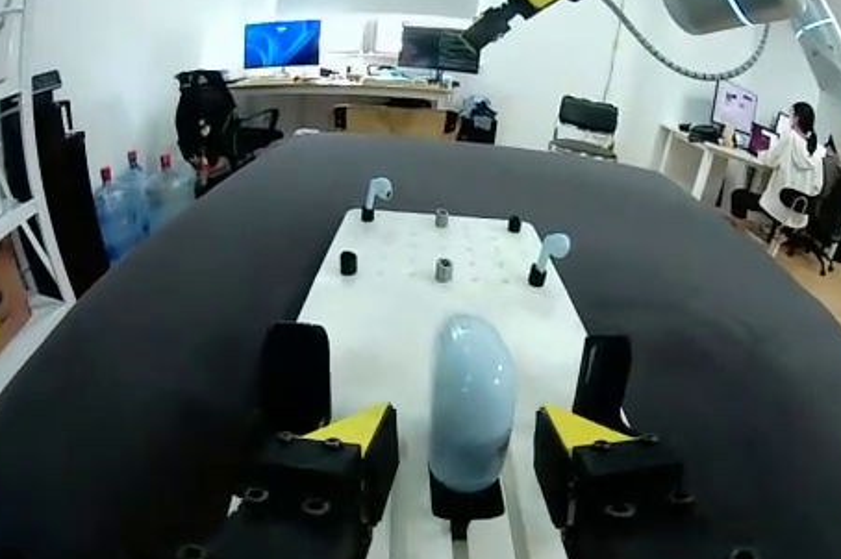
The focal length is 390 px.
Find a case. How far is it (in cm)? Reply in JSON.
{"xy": [469, 398], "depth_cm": 9.5}
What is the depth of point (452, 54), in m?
2.211
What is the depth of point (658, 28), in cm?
221.3
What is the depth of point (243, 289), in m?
0.219
